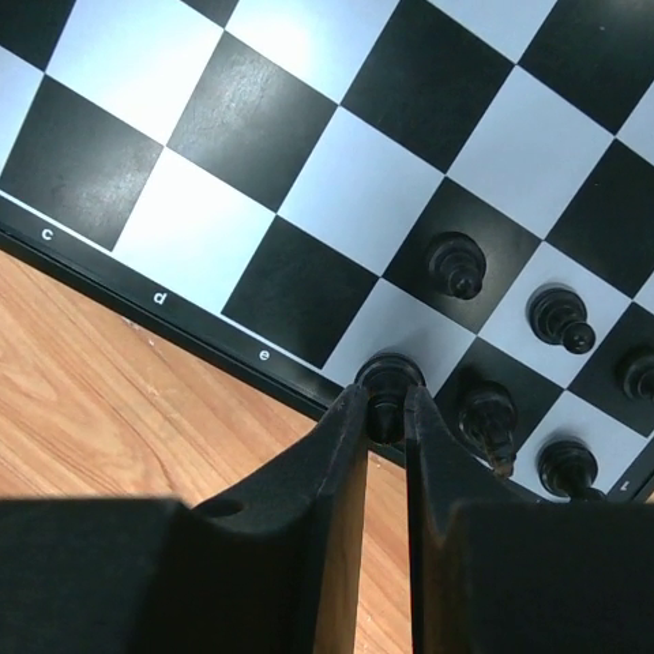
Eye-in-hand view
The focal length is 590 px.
For a 2.5 centimetres opening, is the black pawn at column 559, row 316 narrow enough? Write 1 for yes and 0 for no.
1

How far back from the lens is the black pawn at column 559, row 316? Give it in centimeters.
15.6 centimetres

If you stretched a string from the board at column 222, row 156 straight to the black pawn at column 559, row 316, how long would it be? Give it in centimeters.
9.6 centimetres

